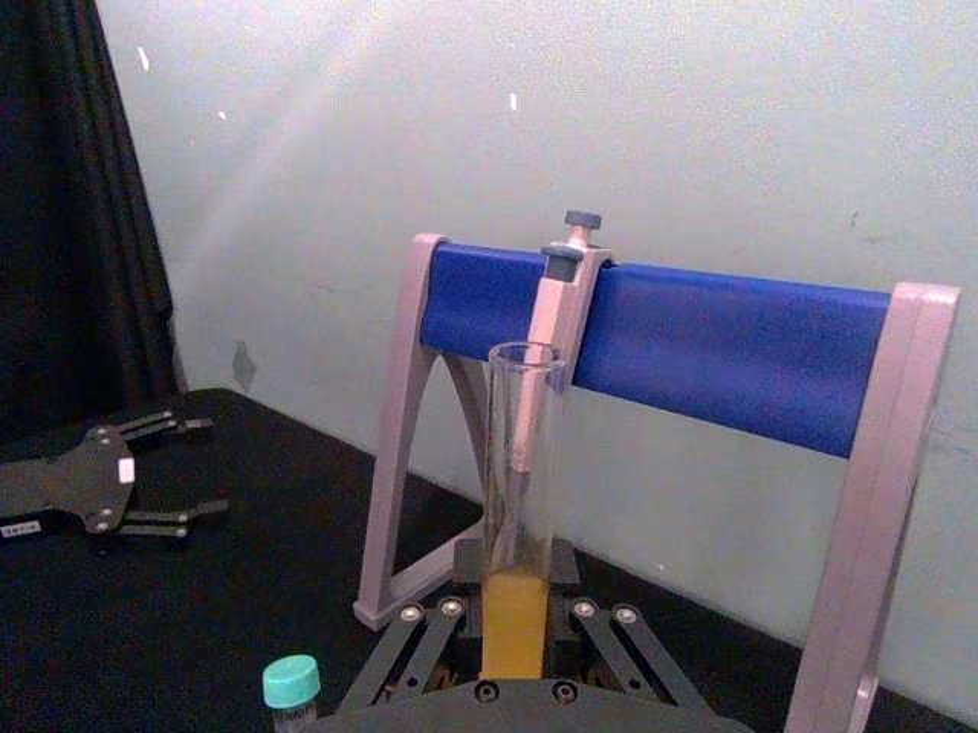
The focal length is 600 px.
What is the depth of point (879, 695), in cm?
37.1
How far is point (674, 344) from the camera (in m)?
0.289
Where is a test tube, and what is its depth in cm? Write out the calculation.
Position in the image: (291, 680)
Edges: (265, 694), (317, 694)
Span in the image = 317 - 265 = 52 px
Real span ~ 2.0 cm
Depth = focal length * real span / span in the image = 600 * 2.0 / 52 = 23.1 cm
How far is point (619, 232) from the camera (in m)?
0.428
